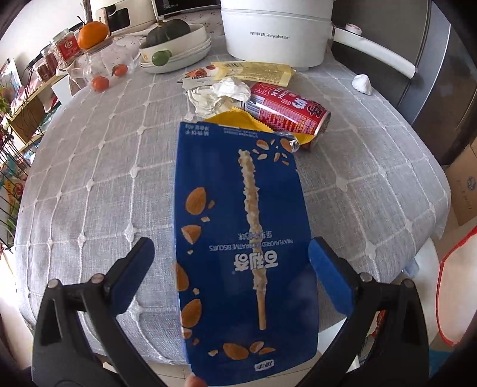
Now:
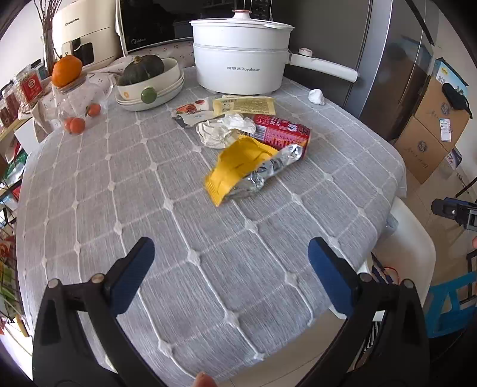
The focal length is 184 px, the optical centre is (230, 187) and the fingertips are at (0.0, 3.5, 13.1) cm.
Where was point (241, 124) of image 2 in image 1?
[232, 90]
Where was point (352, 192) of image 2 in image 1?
[369, 215]
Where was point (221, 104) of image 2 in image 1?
[225, 69]
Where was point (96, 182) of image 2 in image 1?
[93, 139]
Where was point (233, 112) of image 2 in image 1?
[229, 77]
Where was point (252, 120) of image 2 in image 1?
[249, 87]
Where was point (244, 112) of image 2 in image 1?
[246, 78]
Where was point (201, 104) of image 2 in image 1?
[212, 69]
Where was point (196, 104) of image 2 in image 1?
[206, 69]
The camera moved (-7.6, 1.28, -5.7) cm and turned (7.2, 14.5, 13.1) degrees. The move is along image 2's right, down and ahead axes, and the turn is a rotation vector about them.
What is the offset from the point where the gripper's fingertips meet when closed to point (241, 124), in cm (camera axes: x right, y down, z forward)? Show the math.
Match in image 1: (232, 90)
Lens distortion: large, but it mostly cancels out here
With the camera's turn undone = (232, 90) rotated by (-7.2, -14.5, -13.1) degrees = (167, 122)
Disparity in x = 167 - 241 = -74 px
Pixels from centre = 167 - 230 = -63 px
Depth = (focal length · move right - pixels from centre · move ahead) / disparity = (184 · (-7.6) - (-63) · (-5.7)) / (-74) = (-1398.4 - 359.1) / (-74) = -1757.5 / (-74) = 23.8 cm
Right of the camera ≈ 1.4 cm
Down from the camera ≈ -8.6 cm
From the fingertips = (right, down, depth) - fingertips = (1.4, -8.6, 23.8) - (0.0, 3.5, 13.1) = (1.4, -12.1, 10.7) cm
Between the fingers? no
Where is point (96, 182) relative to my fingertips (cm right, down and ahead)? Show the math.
Match in image 1: (93, 139)
Lens distortion: too large to triangulate
Depth by eye ≈ 22.4 cm
Right of the camera ≈ -20.5 cm
Down from the camera ≈ -0.8 cm
From the fingertips = (right, down, depth) - fingertips = (-20.5, -0.8, 22.4) - (0.0, 3.5, 13.1) = (-20.5, -4.3, 9.3) cm
Between the fingers? no
